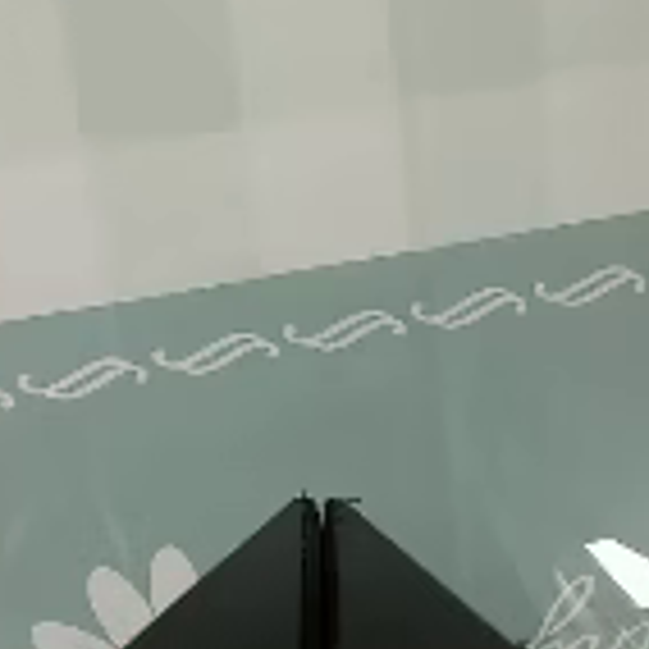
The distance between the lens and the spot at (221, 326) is 0.290 m.
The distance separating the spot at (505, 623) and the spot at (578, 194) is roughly 0.132 m.
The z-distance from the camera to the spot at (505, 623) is 0.331 m.
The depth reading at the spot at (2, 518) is 0.293 m.
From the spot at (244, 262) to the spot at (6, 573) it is 0.107 m.
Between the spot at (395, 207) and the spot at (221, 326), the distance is 0.055 m.
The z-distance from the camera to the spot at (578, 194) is 0.299 m.
